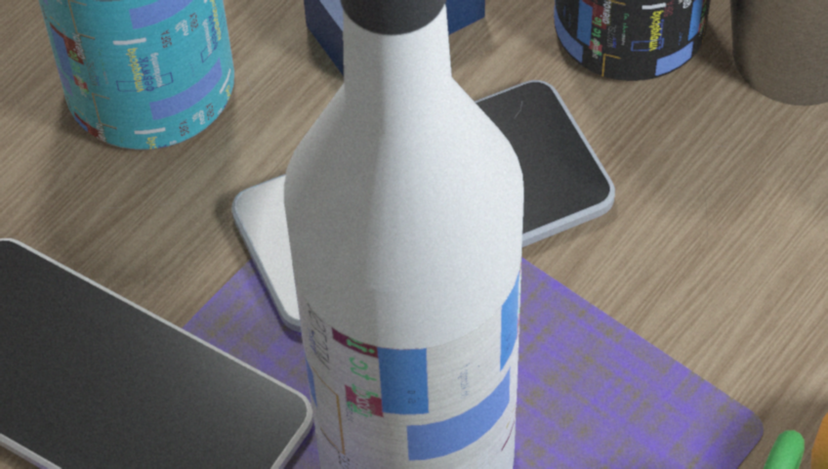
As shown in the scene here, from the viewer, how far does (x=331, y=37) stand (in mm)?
914

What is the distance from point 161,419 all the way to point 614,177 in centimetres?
21.8

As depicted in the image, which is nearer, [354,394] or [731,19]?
[354,394]

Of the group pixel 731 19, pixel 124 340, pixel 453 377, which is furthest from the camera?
pixel 731 19

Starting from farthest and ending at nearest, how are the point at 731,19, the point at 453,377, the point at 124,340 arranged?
1. the point at 731,19
2. the point at 124,340
3. the point at 453,377

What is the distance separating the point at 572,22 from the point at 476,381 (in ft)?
0.783

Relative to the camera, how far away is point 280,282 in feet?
2.821

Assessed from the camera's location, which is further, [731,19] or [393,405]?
[731,19]

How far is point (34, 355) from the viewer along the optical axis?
0.844m

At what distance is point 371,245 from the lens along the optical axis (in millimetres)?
641

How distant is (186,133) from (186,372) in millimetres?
116

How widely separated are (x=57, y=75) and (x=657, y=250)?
0.274 meters

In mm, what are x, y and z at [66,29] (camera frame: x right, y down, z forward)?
(-138, -81, 843)

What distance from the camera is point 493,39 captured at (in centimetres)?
93.5

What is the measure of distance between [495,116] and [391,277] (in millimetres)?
266

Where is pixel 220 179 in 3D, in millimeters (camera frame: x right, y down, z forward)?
(-82, -23, 899)

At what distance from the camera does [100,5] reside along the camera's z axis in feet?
2.689

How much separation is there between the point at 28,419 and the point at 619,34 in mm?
290

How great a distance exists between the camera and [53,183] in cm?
89.9

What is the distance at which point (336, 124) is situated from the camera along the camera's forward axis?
0.631 metres

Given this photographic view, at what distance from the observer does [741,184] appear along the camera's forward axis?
89.1 cm

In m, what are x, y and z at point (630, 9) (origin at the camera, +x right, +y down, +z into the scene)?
(0.089, -0.093, 0.872)
